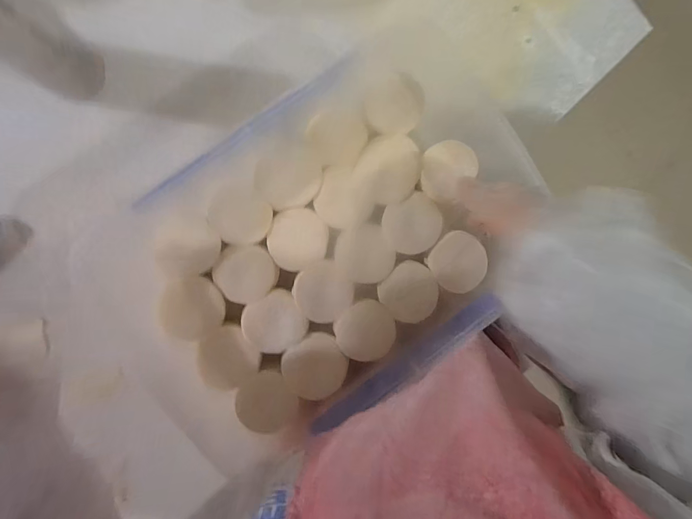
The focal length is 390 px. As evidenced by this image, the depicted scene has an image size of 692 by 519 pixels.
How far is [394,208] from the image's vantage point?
43.7cm

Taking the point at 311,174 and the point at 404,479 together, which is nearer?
the point at 404,479

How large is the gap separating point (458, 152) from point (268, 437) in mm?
377

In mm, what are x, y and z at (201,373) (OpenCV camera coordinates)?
(-154, 122, 414)

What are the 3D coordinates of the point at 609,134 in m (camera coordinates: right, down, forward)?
(1.289, -0.610, 1.904)

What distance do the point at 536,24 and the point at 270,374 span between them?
56.7 centimetres

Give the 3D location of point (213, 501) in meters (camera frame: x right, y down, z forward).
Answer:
(-0.089, 0.163, 0.262)

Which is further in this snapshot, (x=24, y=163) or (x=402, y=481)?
(x=24, y=163)

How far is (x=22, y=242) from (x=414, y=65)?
539mm

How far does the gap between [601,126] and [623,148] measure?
0.152 metres

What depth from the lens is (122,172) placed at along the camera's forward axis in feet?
1.591

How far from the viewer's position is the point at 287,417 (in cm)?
42.8

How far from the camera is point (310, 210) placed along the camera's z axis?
43.1 cm

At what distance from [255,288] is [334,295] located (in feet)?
0.292

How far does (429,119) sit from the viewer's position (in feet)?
1.630

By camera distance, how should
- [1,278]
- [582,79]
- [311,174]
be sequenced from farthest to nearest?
[582,79], [1,278], [311,174]

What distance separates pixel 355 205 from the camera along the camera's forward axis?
0.434m

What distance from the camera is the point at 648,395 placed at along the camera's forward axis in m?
0.241

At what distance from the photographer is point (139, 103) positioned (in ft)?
1.575

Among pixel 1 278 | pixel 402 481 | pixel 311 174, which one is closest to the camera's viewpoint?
pixel 402 481

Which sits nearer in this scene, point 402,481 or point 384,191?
point 402,481

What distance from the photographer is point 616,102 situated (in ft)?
5.955

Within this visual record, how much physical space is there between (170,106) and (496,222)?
1.356 feet
